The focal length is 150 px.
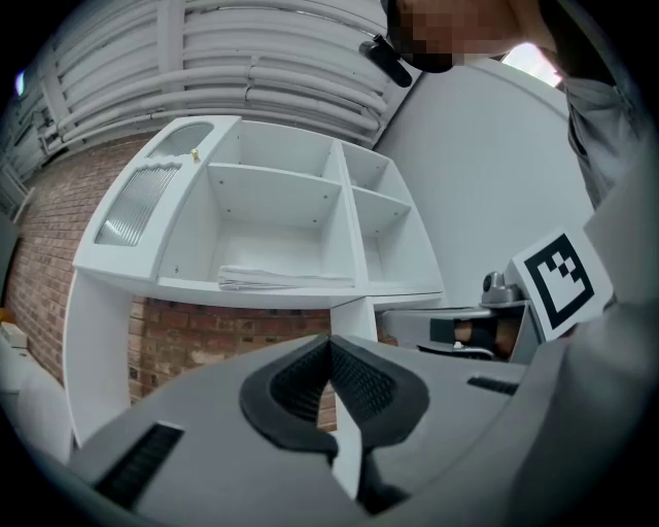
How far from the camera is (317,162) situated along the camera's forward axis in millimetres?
641

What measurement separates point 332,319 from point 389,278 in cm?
30.1

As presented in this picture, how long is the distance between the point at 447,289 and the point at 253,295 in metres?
0.86

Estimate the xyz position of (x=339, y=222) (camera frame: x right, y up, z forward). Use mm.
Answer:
(29, 111, 435)

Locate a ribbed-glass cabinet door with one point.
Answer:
(143, 201)

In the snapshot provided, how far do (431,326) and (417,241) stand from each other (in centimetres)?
47.4

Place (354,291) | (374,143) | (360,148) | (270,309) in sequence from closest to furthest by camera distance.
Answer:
(354,291) → (270,309) → (360,148) → (374,143)

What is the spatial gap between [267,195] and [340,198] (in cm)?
22.3

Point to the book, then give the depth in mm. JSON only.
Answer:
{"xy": [284, 279], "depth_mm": 262}

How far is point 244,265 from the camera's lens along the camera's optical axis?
483mm

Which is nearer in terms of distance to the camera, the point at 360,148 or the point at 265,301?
the point at 265,301

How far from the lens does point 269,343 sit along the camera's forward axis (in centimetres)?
47.1

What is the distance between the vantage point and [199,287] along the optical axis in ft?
0.69

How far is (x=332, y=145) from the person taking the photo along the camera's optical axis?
568mm

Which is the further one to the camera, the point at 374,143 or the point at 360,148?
the point at 374,143

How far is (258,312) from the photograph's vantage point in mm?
498

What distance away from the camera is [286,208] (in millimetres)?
500

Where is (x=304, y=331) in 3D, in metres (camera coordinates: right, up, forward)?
(-0.089, -0.252, 0.523)

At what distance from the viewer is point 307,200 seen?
1.563ft
